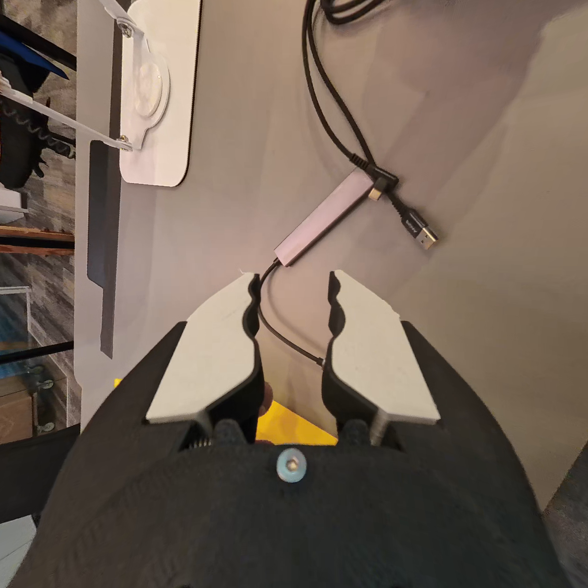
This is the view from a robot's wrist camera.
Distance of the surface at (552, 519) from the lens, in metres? ~0.184 m
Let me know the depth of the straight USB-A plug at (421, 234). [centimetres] ~17.7 cm
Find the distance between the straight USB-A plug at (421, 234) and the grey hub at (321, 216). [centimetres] ~8.1 cm
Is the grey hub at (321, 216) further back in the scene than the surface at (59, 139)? No
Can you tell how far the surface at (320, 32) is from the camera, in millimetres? ~207 mm
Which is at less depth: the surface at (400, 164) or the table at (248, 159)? The surface at (400, 164)
